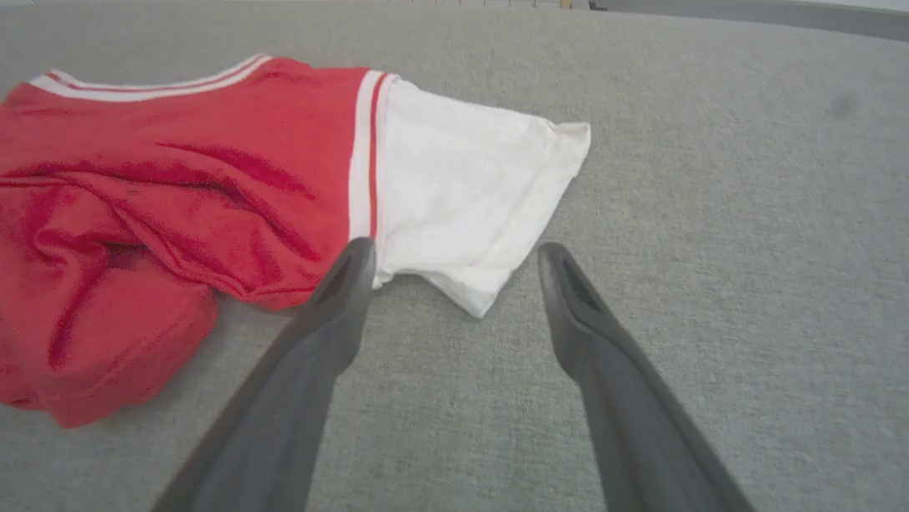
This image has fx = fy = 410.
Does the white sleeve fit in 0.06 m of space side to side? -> no
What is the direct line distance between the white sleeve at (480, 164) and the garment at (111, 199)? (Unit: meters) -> Best guess: 0.167 m.
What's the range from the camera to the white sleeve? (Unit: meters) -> 0.211 m.
